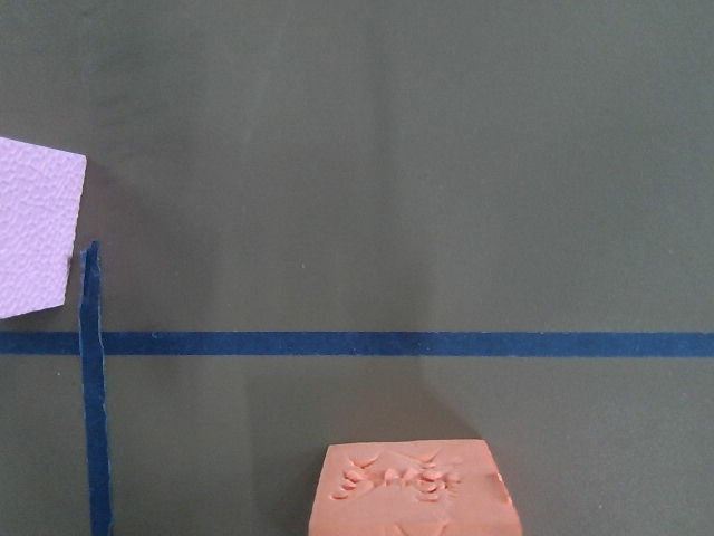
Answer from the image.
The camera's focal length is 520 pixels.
### dist the spot at pixel (160,354) to the spot at pixel (81,85)?
A) 4 inches B) 3 inches
A)

### depth of the spot at pixel (386,165)
A) 8 inches B) 20 inches C) 12 inches
A)

### i need the depth for the spot at pixel (520,223)
A) 11 inches B) 8 inches C) 5 inches
B)

### Tell me how far it is between the spot at pixel (259,347) and the spot at pixel (706,38).
A) 8 inches B) 5 inches
A)

### How far away from the viewer does the spot at pixel (259,347) sit?
A) 4 inches B) 8 inches C) 2 inches D) 1 inch
B)

